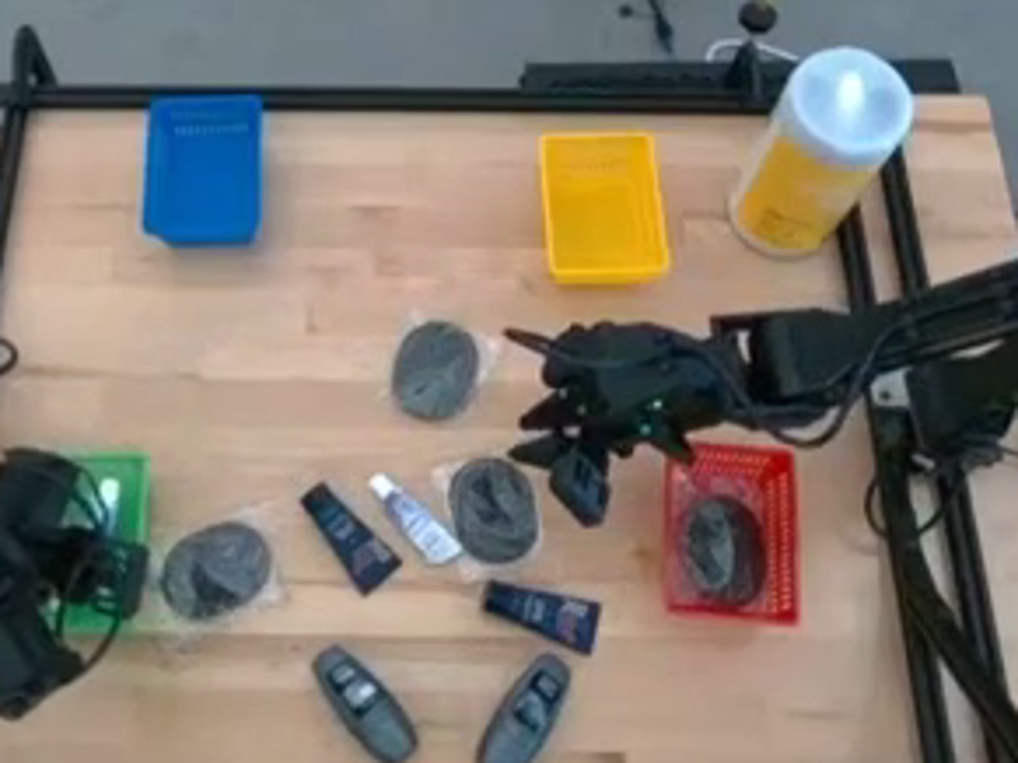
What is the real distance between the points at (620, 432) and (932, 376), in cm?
27.0
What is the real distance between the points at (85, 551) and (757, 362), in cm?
52.7
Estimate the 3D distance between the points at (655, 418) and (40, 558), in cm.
47.1
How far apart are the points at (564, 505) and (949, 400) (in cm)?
33.0
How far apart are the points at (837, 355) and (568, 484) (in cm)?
21.0
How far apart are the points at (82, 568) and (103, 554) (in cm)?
2.3
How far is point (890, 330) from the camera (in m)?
0.75
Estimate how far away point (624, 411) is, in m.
0.85
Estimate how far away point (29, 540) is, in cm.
81.1
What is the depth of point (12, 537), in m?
0.81
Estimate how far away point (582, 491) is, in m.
0.82
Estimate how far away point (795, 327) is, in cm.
79.2
